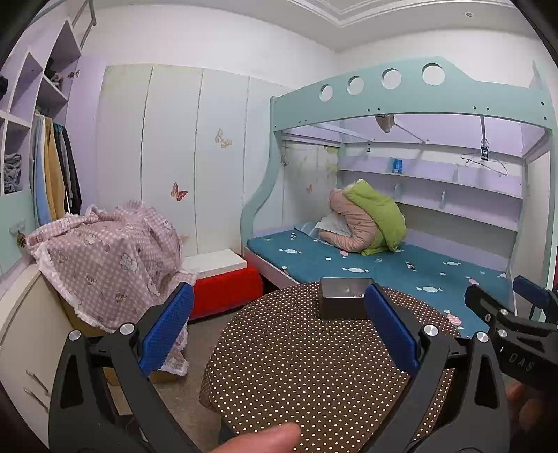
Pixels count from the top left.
| straight-line distance the surface at (291, 242) to the surface at (193, 204) (meters) | 0.8 |
| closer: the brown dotted cloth at (300, 362) or the wardrobe wall at (167, 157) | brown dotted cloth |
| viewer distance to the dark grey open box at (344, 299) (meters) | 0.4 |
| viewer distance to the surface at (198, 151) (meters) | 1.4 |
| depth reading for the surface at (377, 300) (meters) | 0.1 |
| the surface at (280, 126) observed depth (meters) | 1.6 |
| spatial distance the wardrobe wall at (167, 157) to the brown dotted cloth at (300, 362) (meters) | 1.5 |
